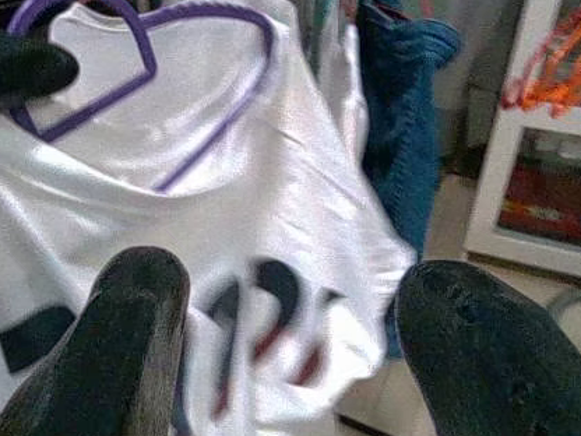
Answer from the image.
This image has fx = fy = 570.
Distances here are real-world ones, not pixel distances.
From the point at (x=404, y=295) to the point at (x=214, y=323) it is 322 mm.
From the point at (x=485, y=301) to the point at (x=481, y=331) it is 6 mm.
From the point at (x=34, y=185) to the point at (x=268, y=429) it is 277 mm.
